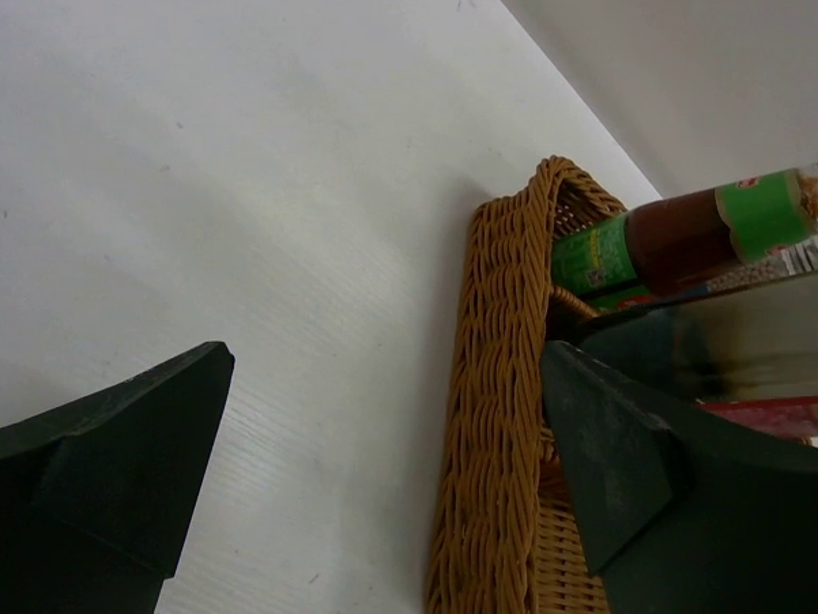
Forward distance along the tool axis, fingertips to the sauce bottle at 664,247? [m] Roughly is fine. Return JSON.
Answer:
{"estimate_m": 0.11}
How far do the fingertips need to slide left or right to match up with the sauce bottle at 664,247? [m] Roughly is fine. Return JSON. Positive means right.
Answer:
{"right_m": 0.14}
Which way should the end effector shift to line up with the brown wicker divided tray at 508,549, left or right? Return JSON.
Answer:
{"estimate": "right"}
